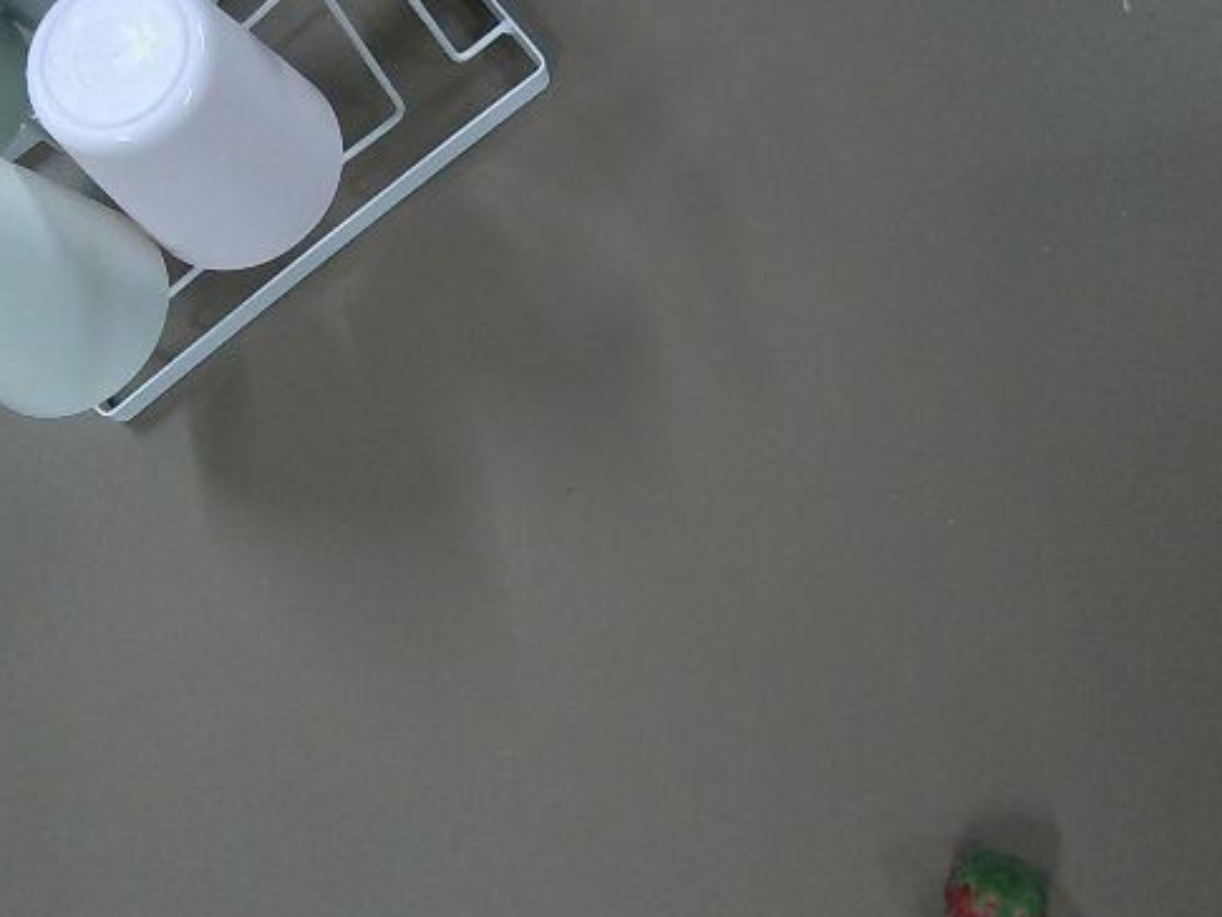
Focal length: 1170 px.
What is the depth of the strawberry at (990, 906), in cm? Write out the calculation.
Physical size ≈ 3.0 cm
Endpoints: (948, 906), (1046, 906)
Size in the image = 1046 - 948 = 98 px
Depth = focal length × physical size / size in the image = 1170 × 3.0 / 98 = 35.8 cm
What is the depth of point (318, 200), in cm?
38.4
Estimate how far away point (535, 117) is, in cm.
47.7
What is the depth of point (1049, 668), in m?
0.41
